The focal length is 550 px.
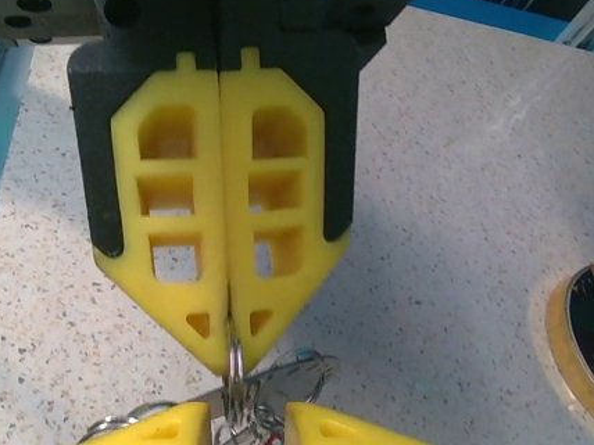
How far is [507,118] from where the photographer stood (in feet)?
1.939

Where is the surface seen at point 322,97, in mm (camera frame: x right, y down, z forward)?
(5, -24, 105)

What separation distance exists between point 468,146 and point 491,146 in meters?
0.030

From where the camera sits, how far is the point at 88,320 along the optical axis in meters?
0.308

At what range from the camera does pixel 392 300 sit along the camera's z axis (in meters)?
0.399

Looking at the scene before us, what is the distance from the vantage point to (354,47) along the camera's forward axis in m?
0.105

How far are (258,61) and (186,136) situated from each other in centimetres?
2.0

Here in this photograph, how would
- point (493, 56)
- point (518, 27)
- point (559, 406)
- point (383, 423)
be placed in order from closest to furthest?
point (383, 423), point (559, 406), point (493, 56), point (518, 27)

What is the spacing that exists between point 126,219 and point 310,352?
0.796ft

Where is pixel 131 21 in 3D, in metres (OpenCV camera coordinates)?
(-0.031, -0.037, 0.098)

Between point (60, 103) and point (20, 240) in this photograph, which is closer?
point (20, 240)

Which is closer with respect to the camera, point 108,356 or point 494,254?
point 108,356

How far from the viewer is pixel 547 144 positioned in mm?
588

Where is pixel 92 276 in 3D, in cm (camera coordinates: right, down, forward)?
(-12.6, 3.3, 32.4)

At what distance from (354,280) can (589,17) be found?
612mm

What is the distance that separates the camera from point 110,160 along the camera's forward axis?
0.098m

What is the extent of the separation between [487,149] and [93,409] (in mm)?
430

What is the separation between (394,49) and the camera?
0.593 m

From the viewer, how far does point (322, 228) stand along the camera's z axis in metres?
0.111

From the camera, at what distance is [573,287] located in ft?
1.460

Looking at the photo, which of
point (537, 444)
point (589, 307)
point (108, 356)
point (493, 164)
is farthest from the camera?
point (493, 164)

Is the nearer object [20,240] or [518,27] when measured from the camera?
[20,240]

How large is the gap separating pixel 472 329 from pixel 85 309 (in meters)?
0.274
